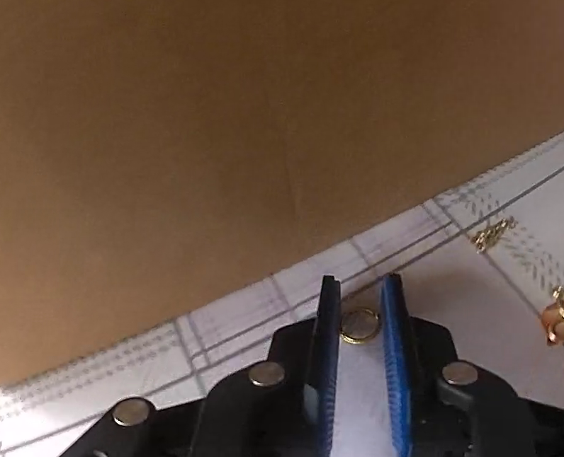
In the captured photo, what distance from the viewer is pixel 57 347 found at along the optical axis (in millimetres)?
121

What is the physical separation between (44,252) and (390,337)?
0.081 meters

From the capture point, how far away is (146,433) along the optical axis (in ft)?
0.226

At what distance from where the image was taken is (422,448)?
0.068 m

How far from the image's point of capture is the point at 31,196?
3.09 inches

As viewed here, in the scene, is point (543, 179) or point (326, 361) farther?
point (543, 179)

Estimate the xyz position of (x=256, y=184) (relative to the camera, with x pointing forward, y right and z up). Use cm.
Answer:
(10.5, -0.6, 1.0)

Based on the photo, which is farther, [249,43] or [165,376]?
[165,376]

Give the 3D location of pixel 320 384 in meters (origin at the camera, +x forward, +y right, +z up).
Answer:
(0.081, 0.007, -0.031)

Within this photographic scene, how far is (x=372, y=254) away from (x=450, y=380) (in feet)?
0.236

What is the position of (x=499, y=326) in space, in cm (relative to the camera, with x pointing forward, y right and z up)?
(12.0, 6.6, -3.2)

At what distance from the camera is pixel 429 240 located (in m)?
0.142

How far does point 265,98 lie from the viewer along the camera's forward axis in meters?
0.086

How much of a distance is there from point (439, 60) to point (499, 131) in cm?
5.4

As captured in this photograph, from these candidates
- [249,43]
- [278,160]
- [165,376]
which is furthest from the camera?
[165,376]

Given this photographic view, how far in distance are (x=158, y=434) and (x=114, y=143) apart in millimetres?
55

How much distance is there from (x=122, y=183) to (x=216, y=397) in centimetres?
4.6

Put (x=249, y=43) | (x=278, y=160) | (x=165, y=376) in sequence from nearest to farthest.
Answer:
(x=249, y=43) → (x=278, y=160) → (x=165, y=376)

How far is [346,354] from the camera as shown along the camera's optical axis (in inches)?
4.88

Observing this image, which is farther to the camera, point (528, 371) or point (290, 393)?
point (528, 371)

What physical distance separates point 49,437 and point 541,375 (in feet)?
0.510

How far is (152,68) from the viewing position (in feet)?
0.230

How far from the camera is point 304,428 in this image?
74 millimetres
